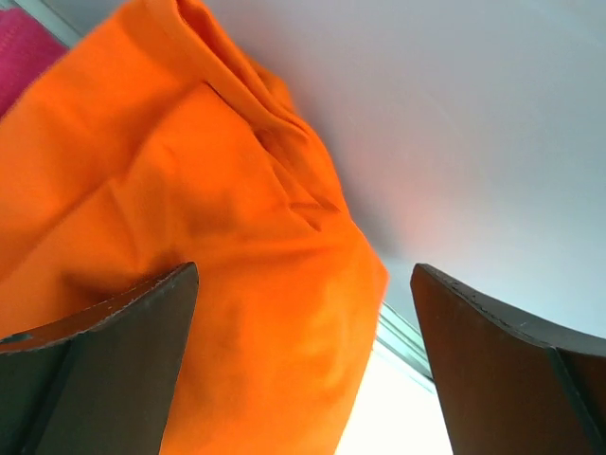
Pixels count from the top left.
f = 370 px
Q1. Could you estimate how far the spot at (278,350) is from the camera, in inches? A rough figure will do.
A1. about 6 in

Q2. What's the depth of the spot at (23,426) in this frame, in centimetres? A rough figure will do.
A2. about 6 cm

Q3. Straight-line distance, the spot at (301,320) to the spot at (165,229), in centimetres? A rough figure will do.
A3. about 6 cm

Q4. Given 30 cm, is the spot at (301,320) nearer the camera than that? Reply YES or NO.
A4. YES

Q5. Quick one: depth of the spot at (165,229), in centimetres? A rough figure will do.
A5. about 13 cm

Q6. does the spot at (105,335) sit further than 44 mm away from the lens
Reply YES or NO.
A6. YES

